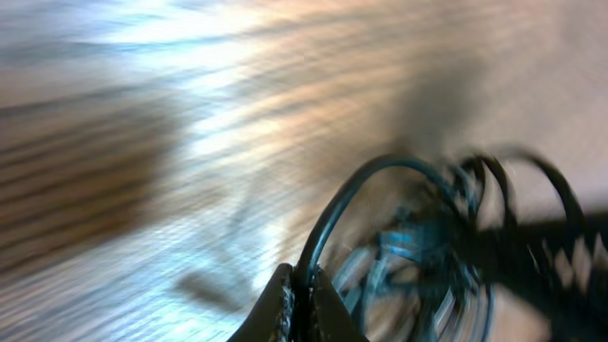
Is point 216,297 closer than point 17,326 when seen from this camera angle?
No

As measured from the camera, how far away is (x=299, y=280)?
85 mm

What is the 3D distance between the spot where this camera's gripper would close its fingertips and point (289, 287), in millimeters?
19

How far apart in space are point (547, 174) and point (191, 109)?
0.970 ft

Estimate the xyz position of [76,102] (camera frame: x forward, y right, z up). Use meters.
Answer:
(0.091, -0.068, 0.021)

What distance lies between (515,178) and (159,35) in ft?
0.838

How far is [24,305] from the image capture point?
0.304 ft

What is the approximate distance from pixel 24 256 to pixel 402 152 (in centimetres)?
16.0

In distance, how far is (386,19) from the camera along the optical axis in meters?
0.146

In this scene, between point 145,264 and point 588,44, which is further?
point 588,44

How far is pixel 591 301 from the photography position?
10.9 cm

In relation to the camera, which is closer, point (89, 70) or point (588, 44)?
point (89, 70)

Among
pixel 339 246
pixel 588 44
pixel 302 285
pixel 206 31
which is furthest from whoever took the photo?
pixel 588 44

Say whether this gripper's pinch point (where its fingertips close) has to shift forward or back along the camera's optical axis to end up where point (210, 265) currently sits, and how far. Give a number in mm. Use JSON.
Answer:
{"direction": "forward", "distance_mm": 26}

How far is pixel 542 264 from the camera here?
0.388 ft

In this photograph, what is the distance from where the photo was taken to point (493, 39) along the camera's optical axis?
19.2 cm

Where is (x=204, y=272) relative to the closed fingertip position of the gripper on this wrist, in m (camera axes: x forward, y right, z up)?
(0.025, -0.038, -0.006)

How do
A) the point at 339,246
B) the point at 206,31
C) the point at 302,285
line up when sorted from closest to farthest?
the point at 302,285 → the point at 206,31 → the point at 339,246

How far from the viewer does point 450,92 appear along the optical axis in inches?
7.06

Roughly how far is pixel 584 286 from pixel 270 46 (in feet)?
0.482

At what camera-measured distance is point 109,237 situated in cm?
10.1

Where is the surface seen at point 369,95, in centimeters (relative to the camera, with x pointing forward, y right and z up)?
(14.8, 3.1, 3.7)

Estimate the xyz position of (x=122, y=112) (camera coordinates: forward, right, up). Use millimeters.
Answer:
(97, -58, 19)

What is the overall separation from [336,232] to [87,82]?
0.114 metres

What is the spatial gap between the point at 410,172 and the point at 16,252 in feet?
0.546

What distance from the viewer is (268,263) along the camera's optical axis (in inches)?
5.31

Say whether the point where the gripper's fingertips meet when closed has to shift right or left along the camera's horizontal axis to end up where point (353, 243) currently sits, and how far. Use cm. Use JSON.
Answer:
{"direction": "right", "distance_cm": 2.6}
